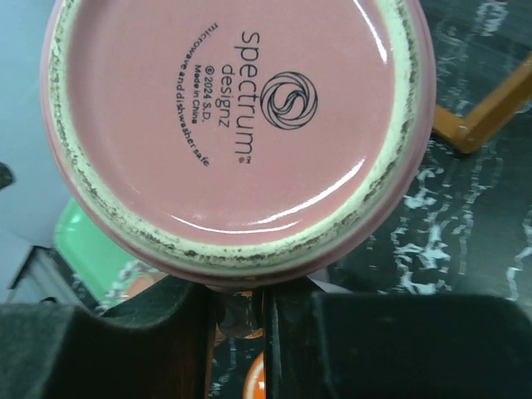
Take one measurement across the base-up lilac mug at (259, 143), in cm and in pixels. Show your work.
Real size: about 8.1 cm
Opposite edges: (50, 143), (426, 143)
Size in pixels = 426 - 50 = 376 px
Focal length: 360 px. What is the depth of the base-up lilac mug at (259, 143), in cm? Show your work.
Depth = focal length * real size / size in pixels = 360 * 8.1 / 376 = 7.8 cm
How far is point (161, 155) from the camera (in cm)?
8.1
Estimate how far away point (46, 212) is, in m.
0.706
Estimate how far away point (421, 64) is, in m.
0.075
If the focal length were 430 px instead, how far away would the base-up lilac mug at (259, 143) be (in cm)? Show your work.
Depth = focal length * real size / size in pixels = 430 * 8.1 / 376 = 9.3 cm
